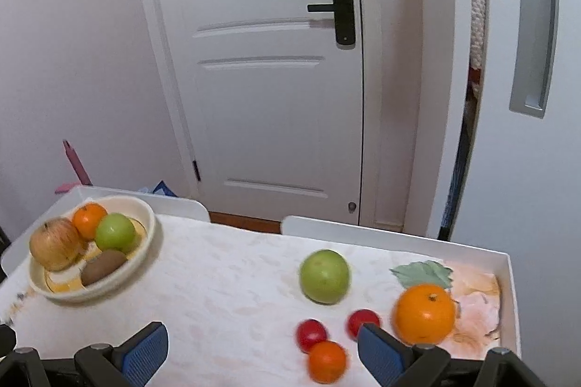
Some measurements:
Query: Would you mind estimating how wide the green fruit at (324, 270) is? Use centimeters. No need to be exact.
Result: 5 cm
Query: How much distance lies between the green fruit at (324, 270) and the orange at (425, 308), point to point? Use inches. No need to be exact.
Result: 4 in
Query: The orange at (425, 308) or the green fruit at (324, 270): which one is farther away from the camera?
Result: The green fruit
